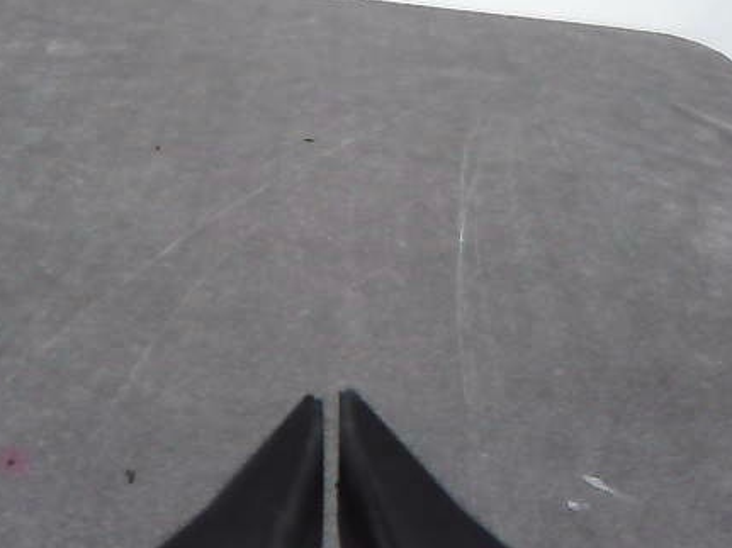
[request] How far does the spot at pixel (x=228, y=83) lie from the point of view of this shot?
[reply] Depth: 0.495 m.
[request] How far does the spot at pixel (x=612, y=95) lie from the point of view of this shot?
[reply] Depth: 0.577 m.
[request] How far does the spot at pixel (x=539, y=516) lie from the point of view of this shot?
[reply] Depth: 0.258 m.
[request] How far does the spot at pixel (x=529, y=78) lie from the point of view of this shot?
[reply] Depth: 0.582 m.
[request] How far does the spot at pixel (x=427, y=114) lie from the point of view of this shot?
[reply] Depth: 0.501 m.
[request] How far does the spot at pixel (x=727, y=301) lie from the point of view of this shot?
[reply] Depth: 0.377 m.
